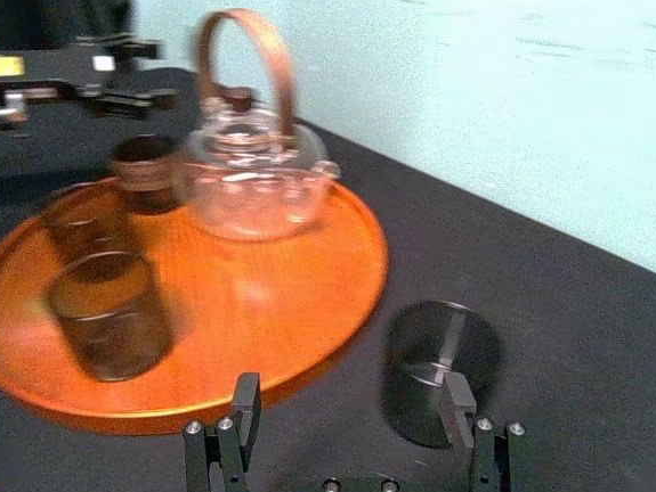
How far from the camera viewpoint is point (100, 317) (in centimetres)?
25.5

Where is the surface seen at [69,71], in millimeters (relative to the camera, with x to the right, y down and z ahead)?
(-228, -154, 398)

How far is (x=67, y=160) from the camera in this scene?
561 mm

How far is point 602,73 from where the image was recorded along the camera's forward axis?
367 mm

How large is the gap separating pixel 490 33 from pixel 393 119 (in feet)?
0.511

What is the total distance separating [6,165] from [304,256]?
415 mm

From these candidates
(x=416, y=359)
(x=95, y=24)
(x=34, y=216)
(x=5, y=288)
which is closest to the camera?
(x=416, y=359)

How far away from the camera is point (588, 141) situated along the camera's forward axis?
39.5 centimetres

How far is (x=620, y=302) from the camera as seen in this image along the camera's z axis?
352mm

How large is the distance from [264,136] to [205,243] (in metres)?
0.113

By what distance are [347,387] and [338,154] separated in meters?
0.355

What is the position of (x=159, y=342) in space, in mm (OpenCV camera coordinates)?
(-111, 64, 296)

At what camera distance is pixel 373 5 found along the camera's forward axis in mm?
510

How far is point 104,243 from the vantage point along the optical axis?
355 mm

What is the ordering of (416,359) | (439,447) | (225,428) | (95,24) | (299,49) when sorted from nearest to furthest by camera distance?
(225,428), (439,447), (416,359), (299,49), (95,24)

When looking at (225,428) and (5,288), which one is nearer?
(225,428)

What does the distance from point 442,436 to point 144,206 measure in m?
0.346

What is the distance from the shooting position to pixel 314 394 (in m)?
0.287

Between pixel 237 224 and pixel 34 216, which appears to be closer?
pixel 237 224

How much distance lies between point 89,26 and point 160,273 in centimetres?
81.1

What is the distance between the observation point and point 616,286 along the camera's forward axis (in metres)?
0.367

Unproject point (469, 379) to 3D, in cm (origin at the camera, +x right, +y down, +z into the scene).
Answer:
(9.0, 8.6, 28.3)

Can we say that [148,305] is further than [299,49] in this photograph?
No
